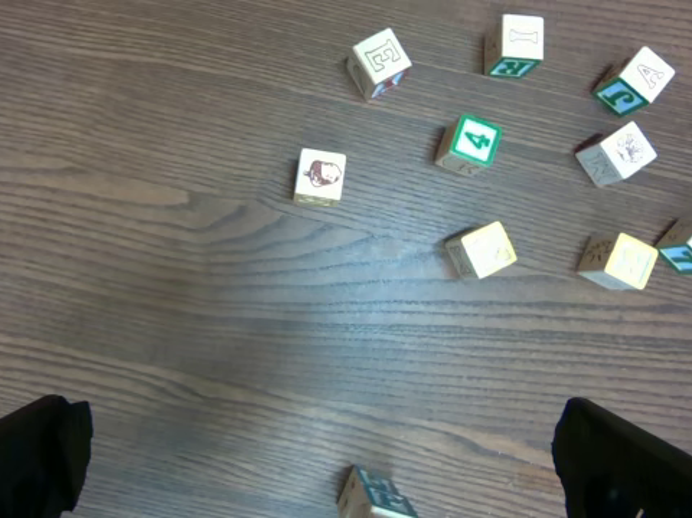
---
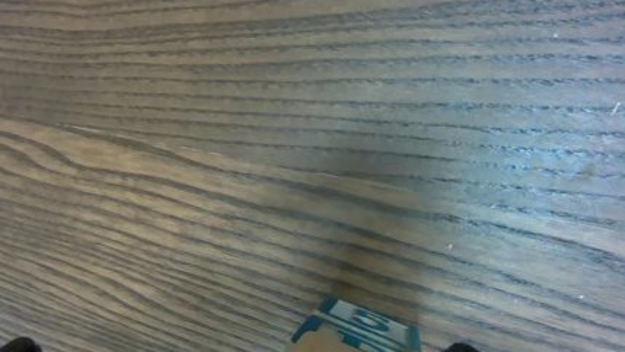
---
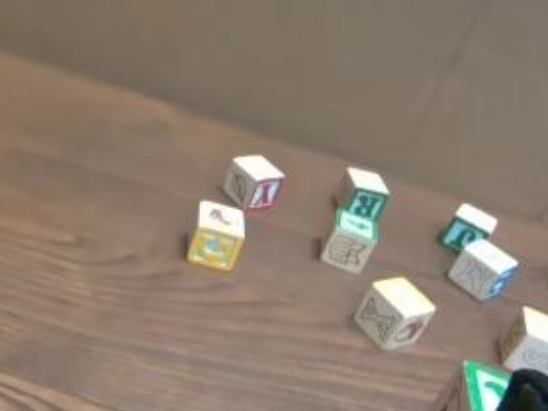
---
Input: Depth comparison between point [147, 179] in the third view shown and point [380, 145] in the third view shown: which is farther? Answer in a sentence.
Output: Point [380, 145] in the third view shown is further.
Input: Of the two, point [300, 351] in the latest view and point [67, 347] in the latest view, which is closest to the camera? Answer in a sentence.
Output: The closer one is point [67, 347] in the latest view.
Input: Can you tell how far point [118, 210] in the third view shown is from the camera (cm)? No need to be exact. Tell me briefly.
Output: 43 cm, roughly.
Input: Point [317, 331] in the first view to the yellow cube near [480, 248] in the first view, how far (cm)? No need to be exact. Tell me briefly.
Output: Approximately 12 cm.
